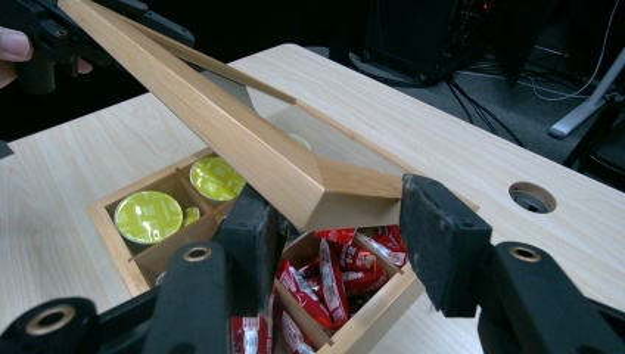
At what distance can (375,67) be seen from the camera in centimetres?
182.9

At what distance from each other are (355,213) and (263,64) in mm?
597

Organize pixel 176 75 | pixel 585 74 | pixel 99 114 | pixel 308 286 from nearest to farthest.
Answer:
pixel 176 75
pixel 308 286
pixel 99 114
pixel 585 74

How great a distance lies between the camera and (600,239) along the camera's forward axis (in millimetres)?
330

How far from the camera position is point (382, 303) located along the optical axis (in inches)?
8.22

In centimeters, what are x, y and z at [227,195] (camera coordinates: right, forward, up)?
(-7.8, 29.8, -1.7)

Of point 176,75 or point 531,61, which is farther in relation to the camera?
point 531,61

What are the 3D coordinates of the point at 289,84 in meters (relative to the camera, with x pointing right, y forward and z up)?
(-0.039, 0.565, 0.162)

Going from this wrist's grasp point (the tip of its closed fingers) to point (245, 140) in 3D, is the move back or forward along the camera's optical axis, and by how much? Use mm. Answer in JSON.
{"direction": "back", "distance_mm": 27}

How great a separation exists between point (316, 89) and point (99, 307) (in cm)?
42.7

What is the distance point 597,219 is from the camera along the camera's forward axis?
0.349 metres

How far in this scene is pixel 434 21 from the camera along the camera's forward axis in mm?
1536

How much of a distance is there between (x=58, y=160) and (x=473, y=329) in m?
0.528

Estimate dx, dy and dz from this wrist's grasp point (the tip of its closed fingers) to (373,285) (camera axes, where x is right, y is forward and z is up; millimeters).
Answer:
(35, 116, -71)

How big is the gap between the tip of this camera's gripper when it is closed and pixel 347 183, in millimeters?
29

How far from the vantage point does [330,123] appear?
35.0cm

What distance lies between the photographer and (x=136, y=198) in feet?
0.920

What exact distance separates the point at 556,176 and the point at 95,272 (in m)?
0.533

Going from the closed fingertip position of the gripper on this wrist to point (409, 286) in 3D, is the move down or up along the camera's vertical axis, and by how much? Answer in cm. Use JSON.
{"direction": "down", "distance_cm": 6.9}

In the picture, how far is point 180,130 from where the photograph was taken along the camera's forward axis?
1.554 ft

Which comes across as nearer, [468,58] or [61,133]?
[61,133]

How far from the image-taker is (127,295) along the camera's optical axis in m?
0.292

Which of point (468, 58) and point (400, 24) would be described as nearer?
point (400, 24)

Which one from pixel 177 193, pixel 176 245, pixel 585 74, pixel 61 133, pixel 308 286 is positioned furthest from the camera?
pixel 585 74

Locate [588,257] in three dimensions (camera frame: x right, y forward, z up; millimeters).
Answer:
(275, 315, -80)

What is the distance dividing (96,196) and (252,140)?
15.16 inches

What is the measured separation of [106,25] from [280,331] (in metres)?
0.217
